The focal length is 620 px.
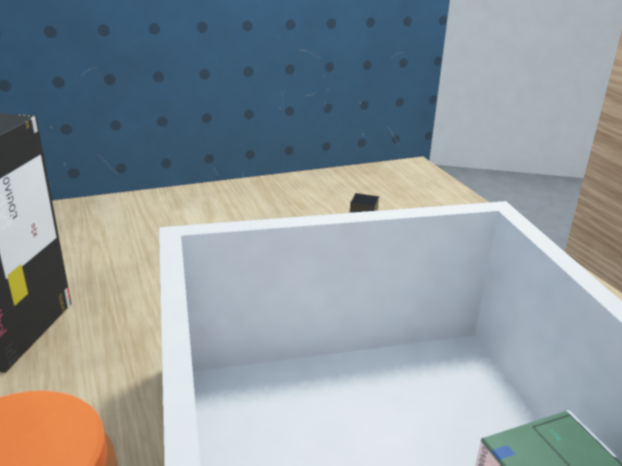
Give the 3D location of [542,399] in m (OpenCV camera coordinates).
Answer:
(0.160, 0.115, 0.421)

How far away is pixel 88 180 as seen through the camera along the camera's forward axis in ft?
2.395

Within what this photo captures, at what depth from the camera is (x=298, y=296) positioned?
0.455 meters

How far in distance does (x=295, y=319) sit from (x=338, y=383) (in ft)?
0.187

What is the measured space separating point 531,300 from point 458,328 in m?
0.094

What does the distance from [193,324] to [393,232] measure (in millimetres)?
159

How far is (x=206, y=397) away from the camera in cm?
44.3

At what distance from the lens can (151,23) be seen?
2.219 ft

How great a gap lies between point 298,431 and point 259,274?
11.1 centimetres

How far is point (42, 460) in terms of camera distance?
0.891ft

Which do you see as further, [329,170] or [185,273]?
[329,170]

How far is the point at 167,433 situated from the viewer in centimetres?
25.9

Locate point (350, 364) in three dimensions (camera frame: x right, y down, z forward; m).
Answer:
(0.031, 0.102, 0.478)

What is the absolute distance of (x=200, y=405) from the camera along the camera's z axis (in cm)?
43.5

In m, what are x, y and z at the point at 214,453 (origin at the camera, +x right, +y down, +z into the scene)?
(-0.062, 0.142, 0.398)

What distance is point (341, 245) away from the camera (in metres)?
0.443

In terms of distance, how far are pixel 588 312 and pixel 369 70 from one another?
0.511 metres

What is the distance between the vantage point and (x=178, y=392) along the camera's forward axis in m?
0.281

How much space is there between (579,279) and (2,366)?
40.9cm
